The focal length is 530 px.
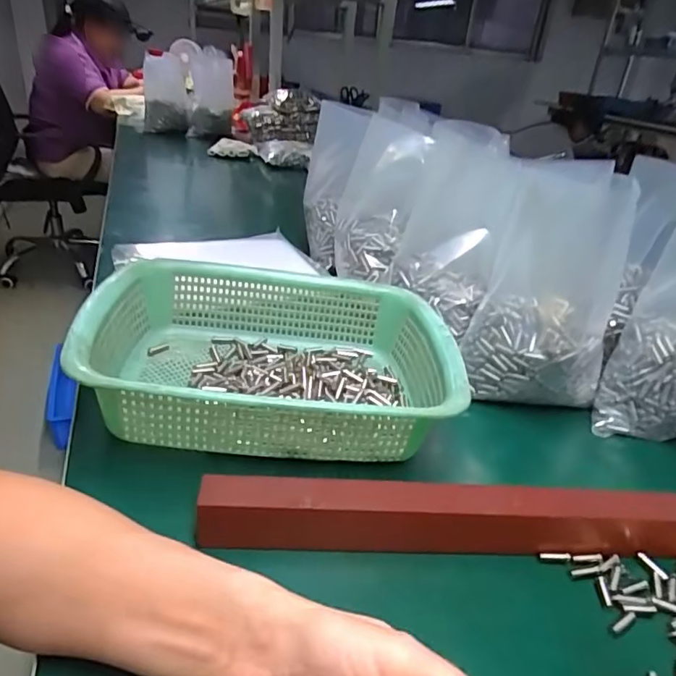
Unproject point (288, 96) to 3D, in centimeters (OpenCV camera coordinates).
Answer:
(-13.7, -66.6, 146.1)

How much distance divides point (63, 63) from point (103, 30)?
0.182 m

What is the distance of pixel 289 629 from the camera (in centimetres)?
21.2

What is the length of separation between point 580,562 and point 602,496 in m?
0.046

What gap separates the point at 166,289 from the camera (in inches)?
20.43

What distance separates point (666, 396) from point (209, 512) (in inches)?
15.89

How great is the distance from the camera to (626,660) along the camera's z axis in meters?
0.298

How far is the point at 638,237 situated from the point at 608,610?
1.257 feet

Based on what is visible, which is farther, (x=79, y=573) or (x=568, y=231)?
(x=568, y=231)

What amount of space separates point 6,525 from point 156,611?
0.102 m

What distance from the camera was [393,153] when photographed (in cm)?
69.3

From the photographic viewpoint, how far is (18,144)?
6.289 ft

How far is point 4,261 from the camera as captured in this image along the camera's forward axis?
2.196 m

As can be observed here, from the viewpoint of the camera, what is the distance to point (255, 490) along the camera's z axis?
328mm

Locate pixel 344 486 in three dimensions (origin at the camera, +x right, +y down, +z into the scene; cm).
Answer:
(0.4, 9.5, 34.0)

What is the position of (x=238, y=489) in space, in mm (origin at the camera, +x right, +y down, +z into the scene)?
(-61, 94, 327)

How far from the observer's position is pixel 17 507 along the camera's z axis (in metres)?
0.283

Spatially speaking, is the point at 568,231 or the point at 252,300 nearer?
the point at 568,231

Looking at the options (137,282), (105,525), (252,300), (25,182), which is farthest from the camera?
(25,182)

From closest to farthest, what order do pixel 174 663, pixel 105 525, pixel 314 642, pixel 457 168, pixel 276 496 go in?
pixel 314 642, pixel 174 663, pixel 105 525, pixel 276 496, pixel 457 168

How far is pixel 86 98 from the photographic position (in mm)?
1852

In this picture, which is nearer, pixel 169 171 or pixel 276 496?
pixel 276 496
